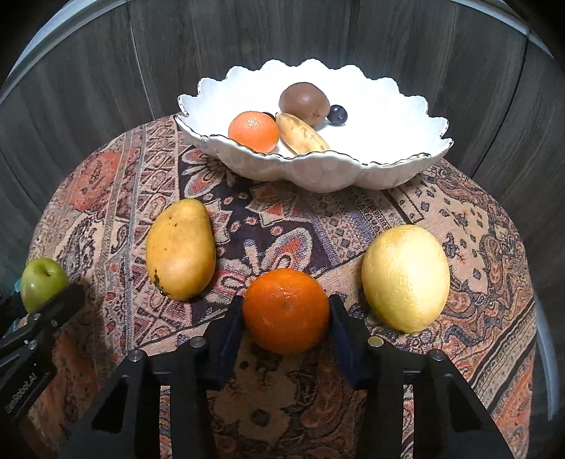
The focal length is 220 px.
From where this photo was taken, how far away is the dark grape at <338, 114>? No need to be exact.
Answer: Approx. 22cm
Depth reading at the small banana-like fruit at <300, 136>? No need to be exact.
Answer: Approx. 18cm
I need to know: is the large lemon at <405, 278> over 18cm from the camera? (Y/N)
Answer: N
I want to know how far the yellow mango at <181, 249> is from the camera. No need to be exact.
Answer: Approx. 12cm
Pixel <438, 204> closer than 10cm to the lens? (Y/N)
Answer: N
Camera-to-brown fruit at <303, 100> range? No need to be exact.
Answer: Approx. 20cm
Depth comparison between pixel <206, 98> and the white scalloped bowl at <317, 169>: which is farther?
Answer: Pixel <206, 98>
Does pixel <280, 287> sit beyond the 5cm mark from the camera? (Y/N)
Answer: Y
